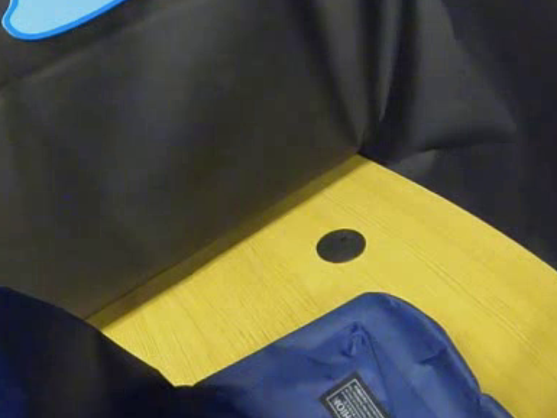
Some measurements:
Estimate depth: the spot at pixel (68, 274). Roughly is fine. ~451 mm
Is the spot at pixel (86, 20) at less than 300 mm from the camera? No
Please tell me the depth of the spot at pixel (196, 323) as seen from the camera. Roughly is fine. ~477 mm
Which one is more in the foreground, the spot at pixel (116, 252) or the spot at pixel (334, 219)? The spot at pixel (116, 252)
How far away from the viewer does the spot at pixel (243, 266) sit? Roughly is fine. ~541 mm
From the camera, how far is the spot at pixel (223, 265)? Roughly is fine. ~552 mm
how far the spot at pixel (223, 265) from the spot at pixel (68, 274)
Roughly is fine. ~186 mm
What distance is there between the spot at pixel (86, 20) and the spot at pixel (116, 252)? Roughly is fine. ~283 mm
